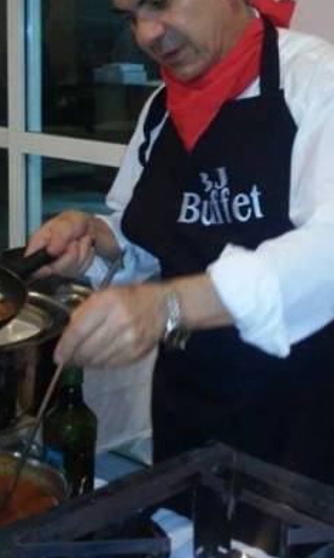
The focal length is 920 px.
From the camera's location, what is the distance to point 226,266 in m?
0.99

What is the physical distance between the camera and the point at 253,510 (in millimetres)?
940

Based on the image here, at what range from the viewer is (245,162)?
1309mm

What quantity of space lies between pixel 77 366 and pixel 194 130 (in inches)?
18.3

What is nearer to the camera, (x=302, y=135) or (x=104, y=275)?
(x=302, y=135)

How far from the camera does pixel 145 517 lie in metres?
0.95

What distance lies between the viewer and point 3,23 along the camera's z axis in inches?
109

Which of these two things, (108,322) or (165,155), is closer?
(108,322)

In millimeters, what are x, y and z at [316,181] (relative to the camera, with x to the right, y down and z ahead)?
(187, -122, 1143)

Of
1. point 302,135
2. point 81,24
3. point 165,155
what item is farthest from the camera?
point 81,24

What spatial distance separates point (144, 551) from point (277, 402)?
57 centimetres

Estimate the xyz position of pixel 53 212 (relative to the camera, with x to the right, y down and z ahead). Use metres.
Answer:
(-0.33, -0.20, 2.75)

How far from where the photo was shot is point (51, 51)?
8.68ft

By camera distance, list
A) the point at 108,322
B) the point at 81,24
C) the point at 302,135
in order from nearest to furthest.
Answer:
the point at 108,322, the point at 302,135, the point at 81,24

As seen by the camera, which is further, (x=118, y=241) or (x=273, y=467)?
(x=118, y=241)

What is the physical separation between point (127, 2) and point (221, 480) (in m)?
0.66

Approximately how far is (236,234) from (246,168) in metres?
0.10

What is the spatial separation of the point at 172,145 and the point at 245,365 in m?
0.37

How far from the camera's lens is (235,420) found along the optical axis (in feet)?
4.68

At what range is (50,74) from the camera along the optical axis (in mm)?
2658

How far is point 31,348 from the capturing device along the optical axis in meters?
1.24

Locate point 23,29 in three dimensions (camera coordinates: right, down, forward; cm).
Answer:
(-41, -71, 261)

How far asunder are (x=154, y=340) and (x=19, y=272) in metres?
0.47
